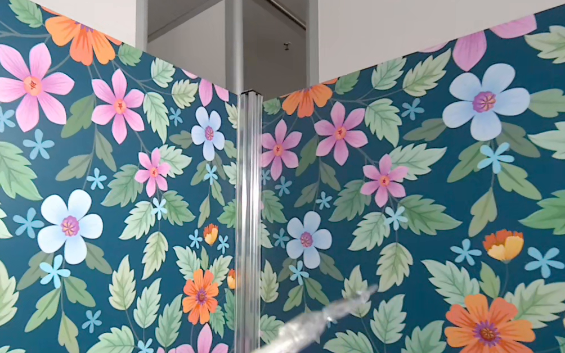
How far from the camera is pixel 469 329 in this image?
20.65 inches

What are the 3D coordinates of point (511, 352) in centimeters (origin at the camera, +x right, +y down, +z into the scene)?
(26.1, 19.6, 50.1)

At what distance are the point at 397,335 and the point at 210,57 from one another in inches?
25.67

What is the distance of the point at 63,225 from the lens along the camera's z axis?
42.7cm

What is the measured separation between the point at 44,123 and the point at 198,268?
12.72 inches

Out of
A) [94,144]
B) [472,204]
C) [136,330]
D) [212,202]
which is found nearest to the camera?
[94,144]

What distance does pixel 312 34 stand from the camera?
76.3cm

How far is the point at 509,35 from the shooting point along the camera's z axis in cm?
54.3

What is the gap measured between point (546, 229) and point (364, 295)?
23.0 centimetres

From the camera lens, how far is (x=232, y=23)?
83.6cm

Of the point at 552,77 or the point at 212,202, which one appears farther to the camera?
the point at 212,202

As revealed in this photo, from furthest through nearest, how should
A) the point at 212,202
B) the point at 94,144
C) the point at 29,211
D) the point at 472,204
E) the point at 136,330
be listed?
the point at 212,202, the point at 472,204, the point at 136,330, the point at 94,144, the point at 29,211

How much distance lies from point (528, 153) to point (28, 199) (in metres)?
0.591

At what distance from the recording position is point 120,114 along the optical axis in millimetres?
509

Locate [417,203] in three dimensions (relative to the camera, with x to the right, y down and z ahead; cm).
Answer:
(17.9, 3.7, 57.4)

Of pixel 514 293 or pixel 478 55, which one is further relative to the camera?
pixel 478 55

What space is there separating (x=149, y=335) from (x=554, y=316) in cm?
49.8

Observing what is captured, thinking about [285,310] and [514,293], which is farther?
[285,310]

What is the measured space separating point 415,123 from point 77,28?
1.574ft

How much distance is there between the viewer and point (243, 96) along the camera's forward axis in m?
0.730

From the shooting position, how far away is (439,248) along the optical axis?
552mm

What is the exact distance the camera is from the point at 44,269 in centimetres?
40.4

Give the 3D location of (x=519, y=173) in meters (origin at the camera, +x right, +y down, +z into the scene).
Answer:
(0.270, -0.001, 0.516)
